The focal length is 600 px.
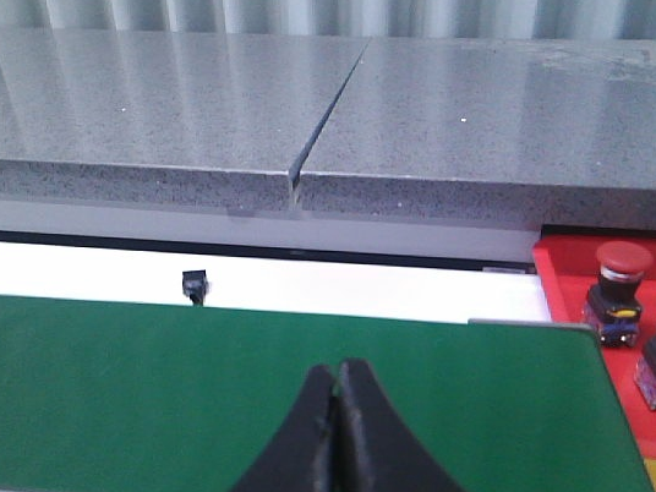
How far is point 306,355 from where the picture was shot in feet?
1.166

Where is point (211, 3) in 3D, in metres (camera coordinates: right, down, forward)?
(-0.214, -0.445, 1.113)

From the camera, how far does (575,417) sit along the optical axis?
1.015ft

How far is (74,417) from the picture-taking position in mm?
318

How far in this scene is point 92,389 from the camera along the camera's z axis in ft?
1.101

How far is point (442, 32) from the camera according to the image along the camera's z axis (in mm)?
1042

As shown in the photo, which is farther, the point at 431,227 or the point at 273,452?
the point at 431,227

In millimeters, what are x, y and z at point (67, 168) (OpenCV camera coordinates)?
(-240, -72, 564)

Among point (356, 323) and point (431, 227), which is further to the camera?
point (431, 227)

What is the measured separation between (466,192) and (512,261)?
92 mm

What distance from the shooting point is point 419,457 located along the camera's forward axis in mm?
80

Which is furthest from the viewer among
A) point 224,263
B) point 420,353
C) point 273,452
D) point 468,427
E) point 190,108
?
point 190,108

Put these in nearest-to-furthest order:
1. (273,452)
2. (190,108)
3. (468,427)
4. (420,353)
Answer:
(273,452)
(468,427)
(420,353)
(190,108)

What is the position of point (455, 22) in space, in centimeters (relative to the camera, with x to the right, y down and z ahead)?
(22.0, -38.4, 104.0)

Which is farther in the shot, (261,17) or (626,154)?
(261,17)

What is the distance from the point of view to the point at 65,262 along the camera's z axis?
0.592m

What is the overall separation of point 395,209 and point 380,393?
0.439 m

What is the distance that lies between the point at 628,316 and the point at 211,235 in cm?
37.4

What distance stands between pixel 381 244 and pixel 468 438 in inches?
11.38

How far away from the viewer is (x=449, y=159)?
547mm

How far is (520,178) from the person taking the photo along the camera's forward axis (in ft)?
1.668

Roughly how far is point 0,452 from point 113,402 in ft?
0.182

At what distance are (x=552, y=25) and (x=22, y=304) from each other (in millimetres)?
965
